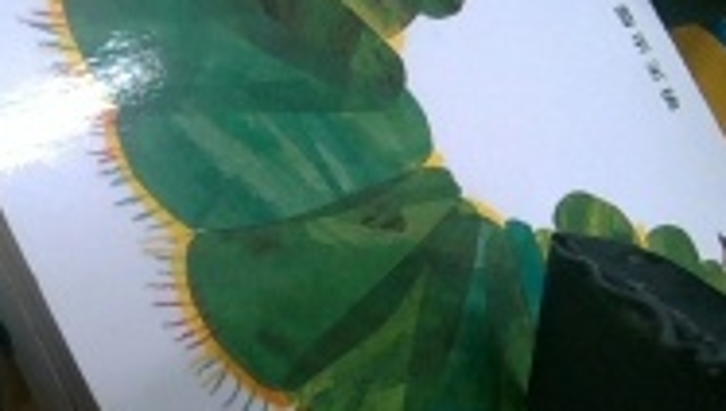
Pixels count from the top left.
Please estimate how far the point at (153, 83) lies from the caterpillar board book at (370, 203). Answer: 28 mm
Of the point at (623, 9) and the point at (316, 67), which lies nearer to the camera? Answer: the point at (316, 67)
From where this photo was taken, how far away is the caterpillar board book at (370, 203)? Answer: 96 mm
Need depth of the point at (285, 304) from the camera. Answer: 85 mm
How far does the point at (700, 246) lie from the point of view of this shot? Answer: 140 mm
